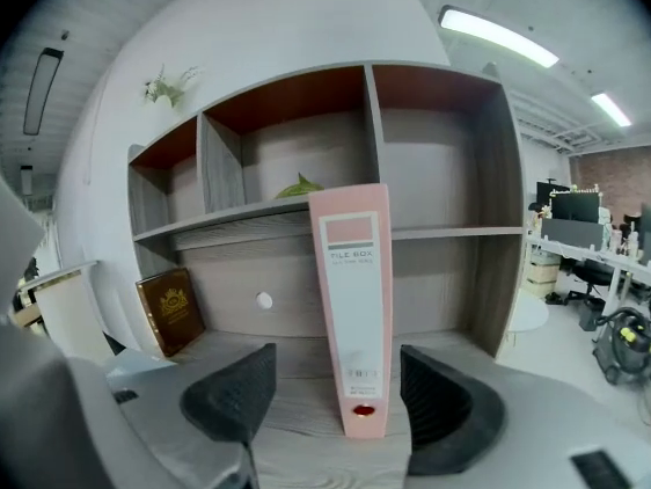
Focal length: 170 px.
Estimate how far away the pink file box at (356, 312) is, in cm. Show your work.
Real span ≈ 5.5 cm
Edge pixels: (324, 315), (391, 310)
Apparent span = √((391 − 324)² + (315 − 310)²) = 67 px
Distance from the camera = focal length × real span / apparent span = 170 × 5.5 / 67 = 14.0 cm
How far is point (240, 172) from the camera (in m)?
0.353
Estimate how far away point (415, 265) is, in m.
0.377
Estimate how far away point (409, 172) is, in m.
0.329
